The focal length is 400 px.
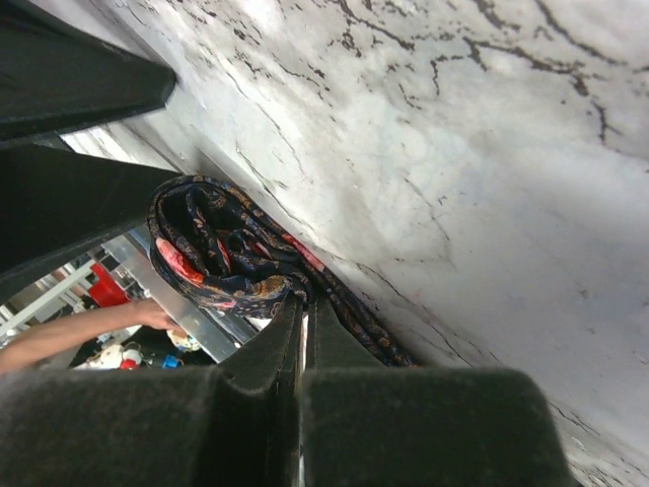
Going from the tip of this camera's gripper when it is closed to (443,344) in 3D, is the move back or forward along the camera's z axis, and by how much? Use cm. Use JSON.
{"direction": "back", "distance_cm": 3.3}

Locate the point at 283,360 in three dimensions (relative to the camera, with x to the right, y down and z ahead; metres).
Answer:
(-0.009, 0.024, 0.083)

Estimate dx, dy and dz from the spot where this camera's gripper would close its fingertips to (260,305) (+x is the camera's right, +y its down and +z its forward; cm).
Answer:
(-1.7, 0.1, -1.3)

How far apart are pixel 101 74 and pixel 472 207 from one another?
0.322 ft

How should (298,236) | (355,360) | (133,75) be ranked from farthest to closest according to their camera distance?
(298,236) > (133,75) > (355,360)

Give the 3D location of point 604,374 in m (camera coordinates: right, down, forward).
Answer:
(0.055, 0.026, 0.078)

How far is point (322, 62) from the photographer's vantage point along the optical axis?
7.3 centimetres

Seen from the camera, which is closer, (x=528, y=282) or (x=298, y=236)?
(x=528, y=282)

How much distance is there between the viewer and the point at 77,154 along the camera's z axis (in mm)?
161

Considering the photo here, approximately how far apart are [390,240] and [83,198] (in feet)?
0.41

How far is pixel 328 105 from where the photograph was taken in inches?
3.15

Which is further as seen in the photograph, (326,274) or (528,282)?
(326,274)

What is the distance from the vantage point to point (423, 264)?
0.10 metres

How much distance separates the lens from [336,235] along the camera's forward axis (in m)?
0.12

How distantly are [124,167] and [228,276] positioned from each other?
2.86 inches

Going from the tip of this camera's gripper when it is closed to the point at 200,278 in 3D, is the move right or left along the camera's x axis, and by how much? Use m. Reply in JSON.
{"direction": "left", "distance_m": 0.034}

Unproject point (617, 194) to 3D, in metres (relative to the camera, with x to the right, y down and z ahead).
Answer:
(0.039, -0.007, 0.053)

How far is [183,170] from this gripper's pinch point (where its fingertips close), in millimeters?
77

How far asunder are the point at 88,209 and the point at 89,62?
66 mm

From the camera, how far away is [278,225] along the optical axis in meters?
0.14

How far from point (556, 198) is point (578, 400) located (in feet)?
0.19

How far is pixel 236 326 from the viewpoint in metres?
0.35

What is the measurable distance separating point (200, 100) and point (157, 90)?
0.038ft

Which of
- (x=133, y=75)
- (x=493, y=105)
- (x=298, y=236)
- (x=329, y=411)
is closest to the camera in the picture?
(x=329, y=411)

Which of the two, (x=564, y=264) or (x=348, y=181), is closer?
(x=564, y=264)

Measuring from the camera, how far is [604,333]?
0.234 ft

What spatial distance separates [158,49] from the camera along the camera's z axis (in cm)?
11.1
